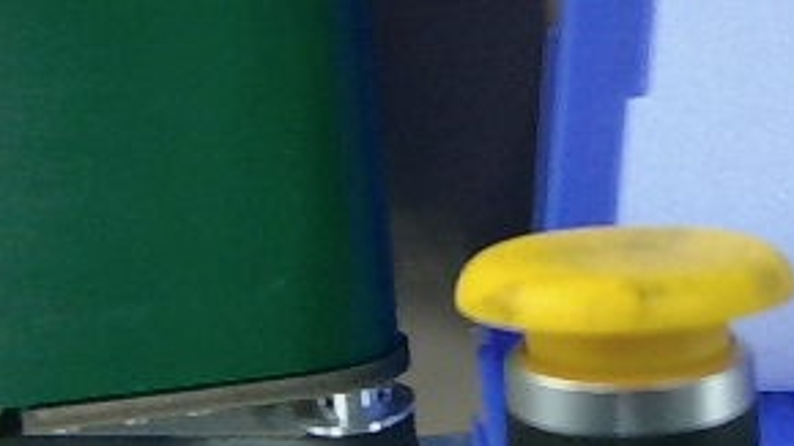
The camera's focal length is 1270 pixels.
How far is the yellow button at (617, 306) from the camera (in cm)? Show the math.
True span: about 3.7 cm
Edge pixels: (461, 306), (765, 306)
Apparent span = 765 - 461 = 304 px
Depth = focal length * true span / apparent span = 1270 * 3.7 / 304 = 15.5 cm
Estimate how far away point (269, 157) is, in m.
0.267
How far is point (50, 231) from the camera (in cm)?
26.4
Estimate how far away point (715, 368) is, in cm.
15.0
